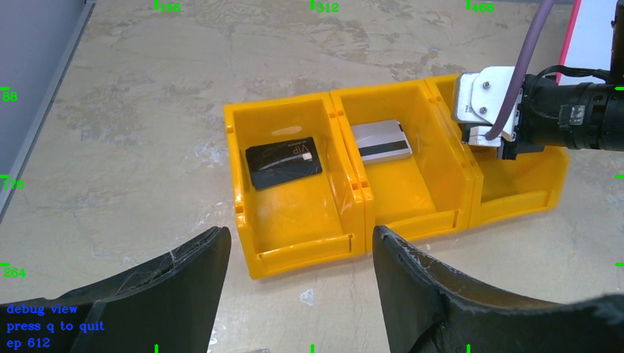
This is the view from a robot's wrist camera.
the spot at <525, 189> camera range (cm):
39.6
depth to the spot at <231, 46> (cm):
49.0
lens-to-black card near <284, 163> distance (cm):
39.6
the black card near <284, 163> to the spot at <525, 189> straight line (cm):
30.7
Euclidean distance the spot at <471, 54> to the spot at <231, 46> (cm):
39.2
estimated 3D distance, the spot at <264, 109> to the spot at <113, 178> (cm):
20.4
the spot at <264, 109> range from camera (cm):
34.6
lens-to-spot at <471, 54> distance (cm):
52.2
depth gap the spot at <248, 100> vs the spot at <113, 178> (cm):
6.8
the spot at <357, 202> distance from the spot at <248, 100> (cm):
23.8
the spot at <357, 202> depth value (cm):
30.0
